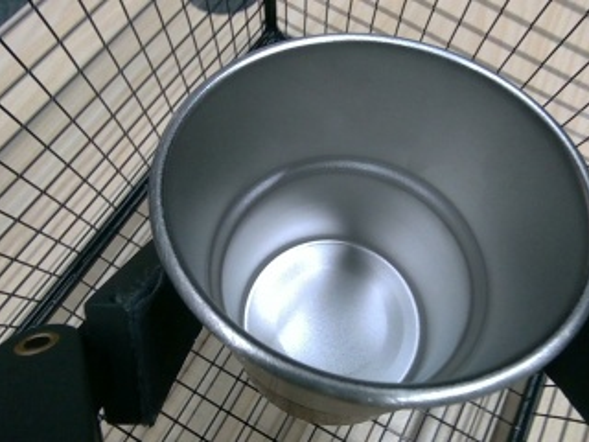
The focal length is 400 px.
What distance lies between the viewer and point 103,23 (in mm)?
243

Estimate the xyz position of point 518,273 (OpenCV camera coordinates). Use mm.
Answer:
(42, 10, 73)

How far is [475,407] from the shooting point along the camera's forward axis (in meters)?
0.17

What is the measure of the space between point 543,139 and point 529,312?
0.03 meters

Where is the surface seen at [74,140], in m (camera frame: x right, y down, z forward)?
(-0.116, -0.042, 0.217)

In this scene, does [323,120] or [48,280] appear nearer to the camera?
[323,120]

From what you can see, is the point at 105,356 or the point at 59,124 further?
the point at 59,124

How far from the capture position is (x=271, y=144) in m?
0.09

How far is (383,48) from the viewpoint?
0.262 feet

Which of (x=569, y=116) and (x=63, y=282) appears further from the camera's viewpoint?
(x=569, y=116)

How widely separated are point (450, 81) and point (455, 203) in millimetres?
28

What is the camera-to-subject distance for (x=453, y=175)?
9.1 centimetres

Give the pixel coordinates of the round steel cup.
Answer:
(376, 221)

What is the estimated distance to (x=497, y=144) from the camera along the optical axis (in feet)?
0.26

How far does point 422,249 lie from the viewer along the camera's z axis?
109 millimetres

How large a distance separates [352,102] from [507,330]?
56 mm

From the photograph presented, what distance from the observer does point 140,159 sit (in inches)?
8.35
